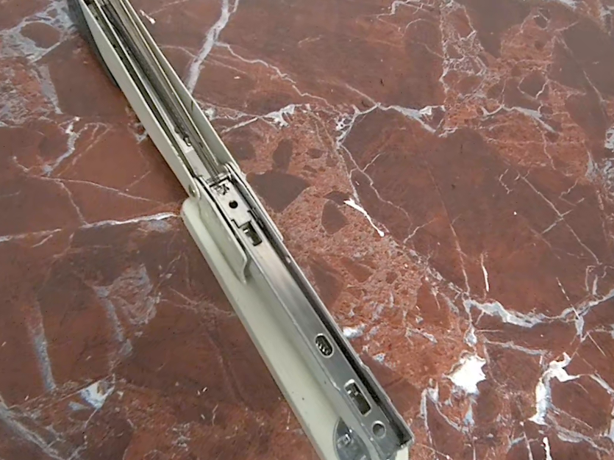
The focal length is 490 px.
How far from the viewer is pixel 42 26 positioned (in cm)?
27.1

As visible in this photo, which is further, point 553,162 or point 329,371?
point 553,162

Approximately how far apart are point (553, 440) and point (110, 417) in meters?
0.206

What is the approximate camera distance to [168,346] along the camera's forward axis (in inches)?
8.55

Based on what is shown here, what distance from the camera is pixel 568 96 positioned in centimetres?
35.3

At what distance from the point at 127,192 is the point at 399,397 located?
161 mm

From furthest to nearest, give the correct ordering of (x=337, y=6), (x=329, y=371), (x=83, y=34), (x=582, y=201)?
(x=337, y=6) → (x=582, y=201) → (x=83, y=34) → (x=329, y=371)

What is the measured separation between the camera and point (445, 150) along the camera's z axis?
305mm

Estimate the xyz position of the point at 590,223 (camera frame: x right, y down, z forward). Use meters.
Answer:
(0.172, -0.003, 0.309)

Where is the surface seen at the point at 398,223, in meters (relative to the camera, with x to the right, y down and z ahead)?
(0.050, -0.003, 0.274)

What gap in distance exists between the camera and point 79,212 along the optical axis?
0.233 meters

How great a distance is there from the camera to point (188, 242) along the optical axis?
0.240 meters

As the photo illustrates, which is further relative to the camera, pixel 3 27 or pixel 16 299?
pixel 3 27

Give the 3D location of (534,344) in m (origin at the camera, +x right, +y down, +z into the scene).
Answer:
(0.119, 0.056, 0.263)

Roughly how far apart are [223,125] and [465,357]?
0.560 feet

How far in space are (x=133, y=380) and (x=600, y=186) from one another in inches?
11.73

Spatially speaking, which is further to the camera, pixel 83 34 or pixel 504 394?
pixel 83 34

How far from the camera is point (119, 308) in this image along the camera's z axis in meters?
0.219

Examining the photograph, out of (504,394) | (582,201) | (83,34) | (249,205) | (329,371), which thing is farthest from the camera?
(582,201)

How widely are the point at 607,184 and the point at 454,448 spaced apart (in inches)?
7.84

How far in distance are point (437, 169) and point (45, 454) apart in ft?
0.784

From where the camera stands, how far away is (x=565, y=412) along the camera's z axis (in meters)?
0.251

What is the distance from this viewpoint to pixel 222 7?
30.9cm
